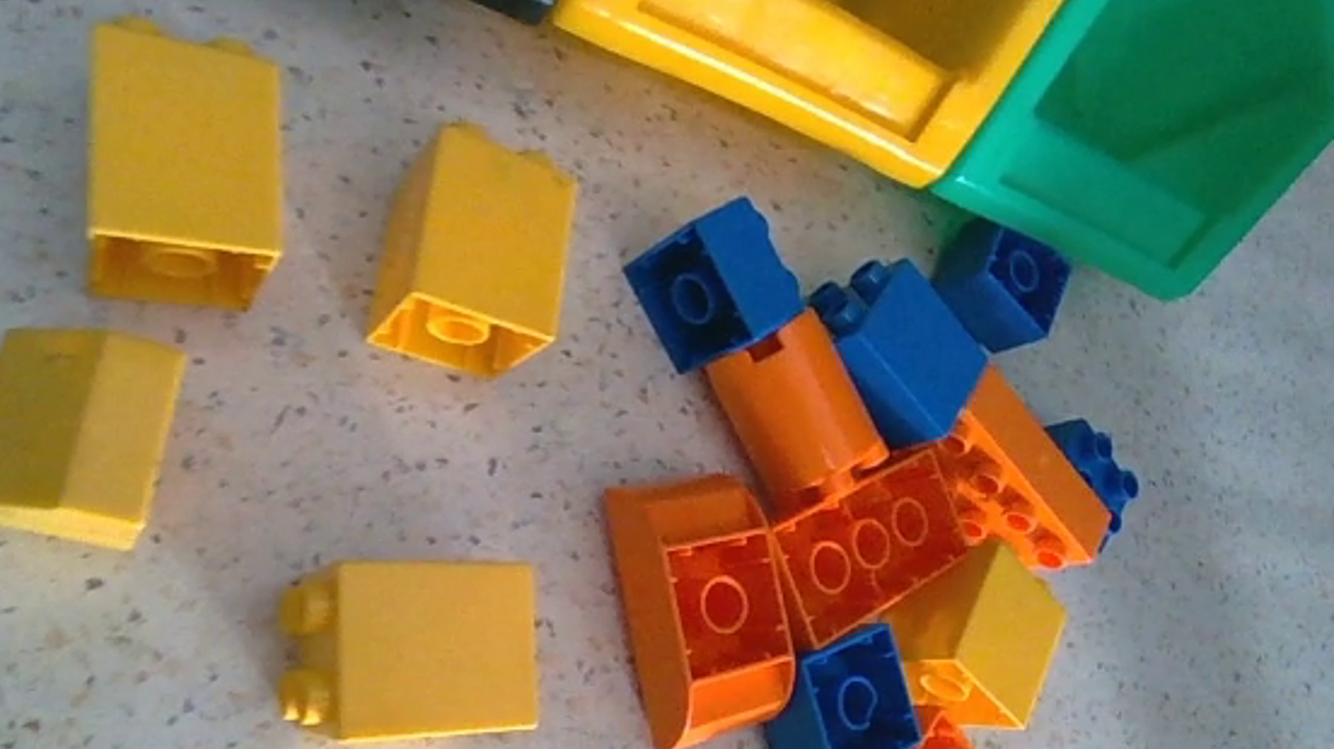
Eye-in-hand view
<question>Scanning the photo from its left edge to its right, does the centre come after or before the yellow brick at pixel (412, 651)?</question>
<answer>after</answer>
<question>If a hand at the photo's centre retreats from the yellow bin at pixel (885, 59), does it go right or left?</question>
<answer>left</answer>
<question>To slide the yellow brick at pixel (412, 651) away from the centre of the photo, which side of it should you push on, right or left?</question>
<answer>right</answer>
